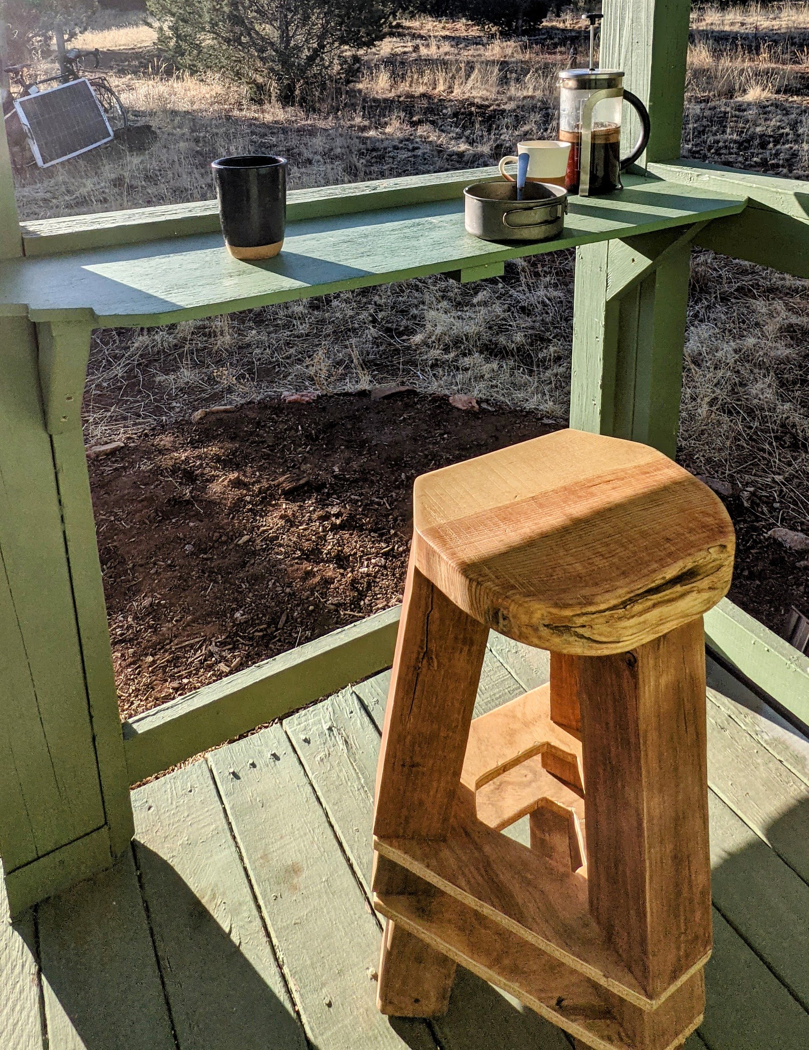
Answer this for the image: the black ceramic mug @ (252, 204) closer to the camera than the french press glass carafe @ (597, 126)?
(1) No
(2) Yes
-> 2
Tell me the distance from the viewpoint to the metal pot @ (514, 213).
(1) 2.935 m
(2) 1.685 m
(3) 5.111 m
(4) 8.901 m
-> 2
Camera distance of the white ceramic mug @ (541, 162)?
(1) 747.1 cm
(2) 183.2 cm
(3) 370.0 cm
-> 2
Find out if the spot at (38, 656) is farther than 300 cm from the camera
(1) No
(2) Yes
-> 1
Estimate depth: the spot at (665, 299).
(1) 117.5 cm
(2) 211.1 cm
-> 2
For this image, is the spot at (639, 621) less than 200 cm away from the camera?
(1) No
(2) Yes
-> 2
